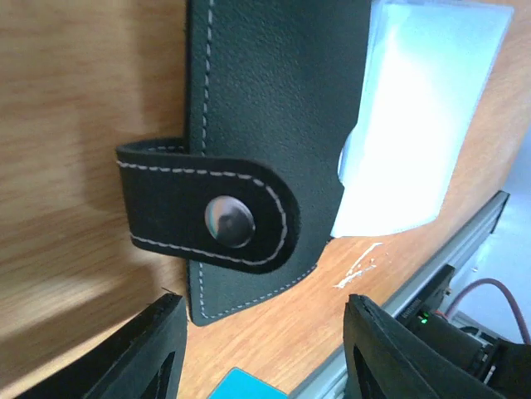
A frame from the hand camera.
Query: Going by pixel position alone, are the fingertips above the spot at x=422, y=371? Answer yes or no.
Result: Yes
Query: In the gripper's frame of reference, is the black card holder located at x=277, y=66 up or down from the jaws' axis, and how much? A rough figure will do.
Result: 0.07 meters up
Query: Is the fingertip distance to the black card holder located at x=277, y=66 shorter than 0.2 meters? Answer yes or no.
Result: Yes
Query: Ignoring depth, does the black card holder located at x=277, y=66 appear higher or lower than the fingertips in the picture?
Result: Higher
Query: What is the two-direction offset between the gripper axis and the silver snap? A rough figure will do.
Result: 0.01 meters left, then 0.04 meters up
